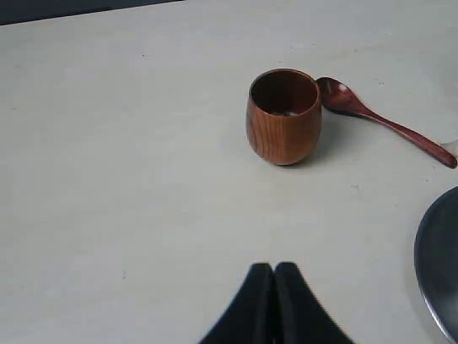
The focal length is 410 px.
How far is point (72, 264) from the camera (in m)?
0.364
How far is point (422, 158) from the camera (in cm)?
44.0
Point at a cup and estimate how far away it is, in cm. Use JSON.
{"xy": [280, 141], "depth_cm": 38.3}
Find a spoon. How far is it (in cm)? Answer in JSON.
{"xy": [338, 97], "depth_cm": 47.5}
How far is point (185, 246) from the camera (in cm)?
37.7
